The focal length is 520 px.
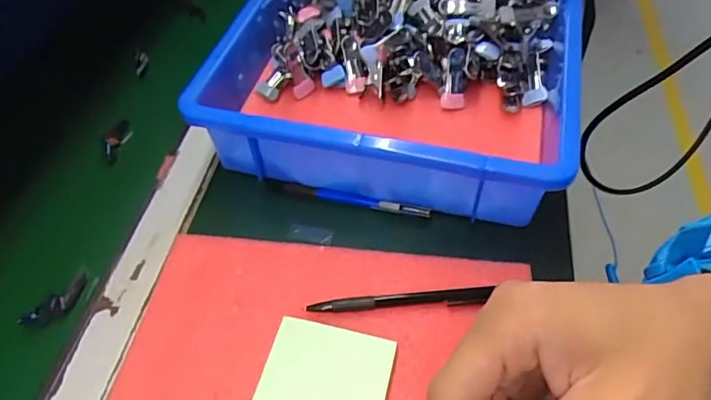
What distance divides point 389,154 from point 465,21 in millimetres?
194

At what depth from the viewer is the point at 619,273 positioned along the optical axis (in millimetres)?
532

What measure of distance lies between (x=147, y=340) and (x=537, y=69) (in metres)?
0.383

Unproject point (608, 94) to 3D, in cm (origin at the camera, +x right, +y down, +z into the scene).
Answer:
(85.1, -35.3, 174.9)

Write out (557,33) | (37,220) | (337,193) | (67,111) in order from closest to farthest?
(337,193)
(557,33)
(67,111)
(37,220)

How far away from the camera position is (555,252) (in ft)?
1.285

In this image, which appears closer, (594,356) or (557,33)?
(594,356)

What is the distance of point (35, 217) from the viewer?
0.867 m

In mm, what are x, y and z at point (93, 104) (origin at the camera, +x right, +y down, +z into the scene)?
(-389, -142, 772)

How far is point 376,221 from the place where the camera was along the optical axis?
42.0 centimetres

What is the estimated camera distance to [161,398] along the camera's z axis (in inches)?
12.68

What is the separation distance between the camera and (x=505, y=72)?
1.491 ft

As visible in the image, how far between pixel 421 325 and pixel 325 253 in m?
0.088

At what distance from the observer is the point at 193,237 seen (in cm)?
40.1

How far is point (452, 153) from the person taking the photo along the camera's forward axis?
13.78 inches

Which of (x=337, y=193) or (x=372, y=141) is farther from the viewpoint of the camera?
(x=337, y=193)

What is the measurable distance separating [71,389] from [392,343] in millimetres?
211

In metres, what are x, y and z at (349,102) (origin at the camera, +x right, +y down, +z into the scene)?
(-0.006, -0.091, 0.486)

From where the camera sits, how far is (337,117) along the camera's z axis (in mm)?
486

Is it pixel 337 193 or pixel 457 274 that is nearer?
pixel 457 274

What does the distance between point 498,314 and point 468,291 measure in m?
0.169

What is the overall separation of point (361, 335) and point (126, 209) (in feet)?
2.298

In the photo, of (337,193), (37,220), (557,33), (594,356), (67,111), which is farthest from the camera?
(37,220)
